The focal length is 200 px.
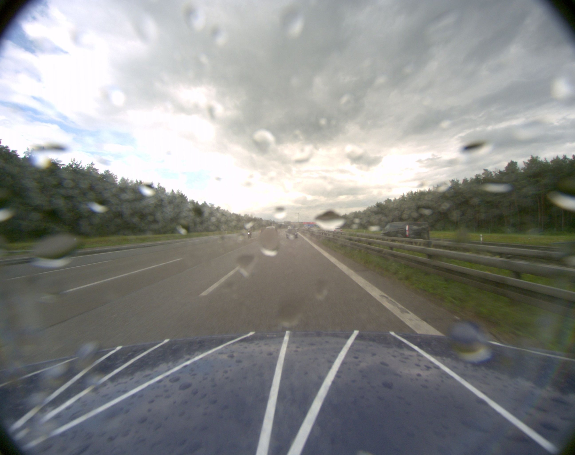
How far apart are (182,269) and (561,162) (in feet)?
210

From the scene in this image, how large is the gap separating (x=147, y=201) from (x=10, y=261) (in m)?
49.1

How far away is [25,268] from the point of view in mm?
9619

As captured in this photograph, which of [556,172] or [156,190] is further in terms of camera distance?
[156,190]

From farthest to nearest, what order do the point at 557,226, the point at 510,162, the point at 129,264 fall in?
the point at 510,162 > the point at 557,226 > the point at 129,264

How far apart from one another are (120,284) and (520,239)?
156 feet

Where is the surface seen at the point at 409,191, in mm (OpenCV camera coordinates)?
(47239, -14837, 79184)

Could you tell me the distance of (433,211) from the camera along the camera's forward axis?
2465 inches

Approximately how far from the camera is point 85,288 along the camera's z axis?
5.91 m

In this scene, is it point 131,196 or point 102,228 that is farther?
point 131,196

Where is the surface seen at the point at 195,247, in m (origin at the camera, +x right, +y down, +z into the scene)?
(-8.58, 1.62, 18.72)

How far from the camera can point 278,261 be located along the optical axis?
9.89 m

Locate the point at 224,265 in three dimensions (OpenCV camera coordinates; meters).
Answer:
(-2.86, 1.61, 9.05)

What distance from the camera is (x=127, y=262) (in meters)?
10.7

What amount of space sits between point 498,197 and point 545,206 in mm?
12329

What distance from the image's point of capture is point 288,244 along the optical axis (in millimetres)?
18839

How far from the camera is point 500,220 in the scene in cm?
5211

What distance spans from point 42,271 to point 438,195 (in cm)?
7865

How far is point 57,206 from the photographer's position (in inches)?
1094

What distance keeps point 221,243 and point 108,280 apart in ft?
52.2

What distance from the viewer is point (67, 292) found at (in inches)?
222

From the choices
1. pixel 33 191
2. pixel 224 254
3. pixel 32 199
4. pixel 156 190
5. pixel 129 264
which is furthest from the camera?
pixel 156 190

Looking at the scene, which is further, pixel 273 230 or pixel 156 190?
pixel 156 190
